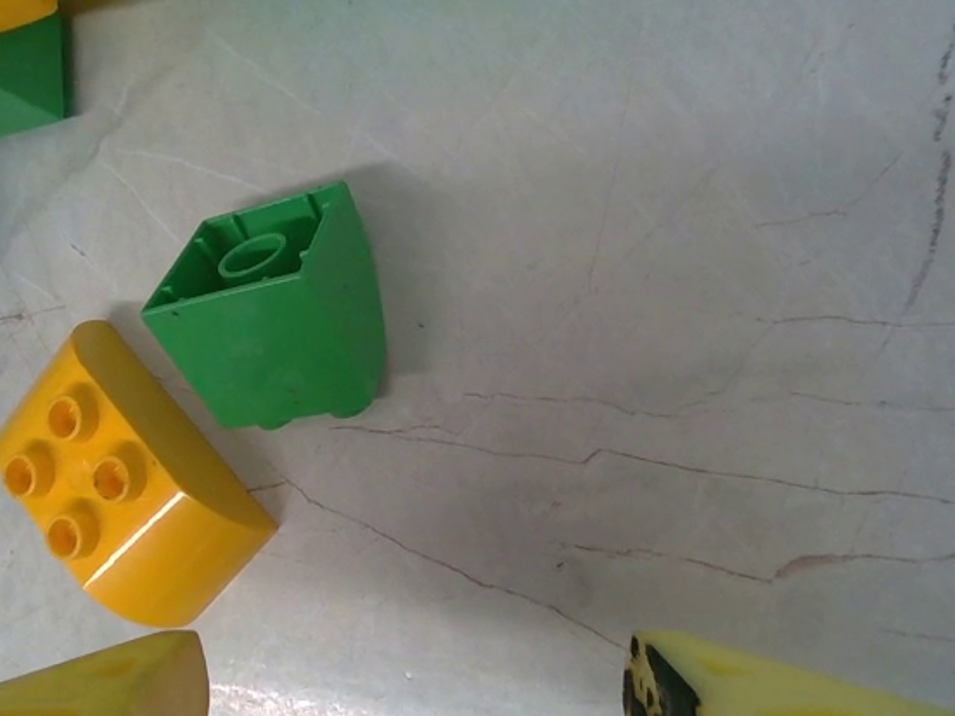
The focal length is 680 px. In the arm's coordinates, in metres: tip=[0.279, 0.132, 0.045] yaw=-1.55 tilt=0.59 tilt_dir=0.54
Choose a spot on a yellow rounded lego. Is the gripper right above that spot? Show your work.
Yellow rounded lego: pixel (127, 495)
Where the gripper would land: (473, 607)
Offset right in the picture ≈ -0.060 m
Offset up in the picture ≈ 0.021 m
Picture right, in the arm's axes = (cos(yaw), sin(yaw)) = (cos(-1.55), sin(-1.55)) = (0.021, -1.000)
Picture up, in the arm's axes = (-sin(yaw), cos(yaw)) = (1.000, 0.021)
Move = offset right × picture right + offset up × picture up = -0.060 × (0.021, -1.000) + 0.021 × (1.000, 0.021) = (0.020, 0.060) m
Goal = tip + move = (0.279, 0.132) + (0.020, 0.060) = (0.299, 0.192) m
Distance to move = √(0.020² + 0.060²) = 0.063 m
Lined up (within 0.02 m)? 0.063 ≥ 0.02, so no
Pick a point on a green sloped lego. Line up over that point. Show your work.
Green sloped lego: pixel (274, 331)
Where the gripper would land: (473, 607)
Offset right in the picture ≈ -0.026 m
Offset up in the picture ≈ 0.050 m
Picture right, in the arm's axes = (cos(yaw), sin(yaw)) = (cos(-1.55), sin(-1.55)) = (0.021, -1.000)
Picture up, in the arm's axes = (-sin(yaw), cos(yaw)) = (1.000, 0.021)
Move = offset right × picture right + offset up × picture up = -0.026 × (0.021, -1.000) + 0.050 × (1.000, 0.021) = (0.049, 0.027) m
Goal = tip + move = (0.279, 0.132) + (0.049, 0.027) = (0.328, 0.159) m
Distance to move = √(0.049² + 0.027²) = 0.056 m
Lined up before moving (within 0.02 m)? 0.056 ≥ 0.02, so no
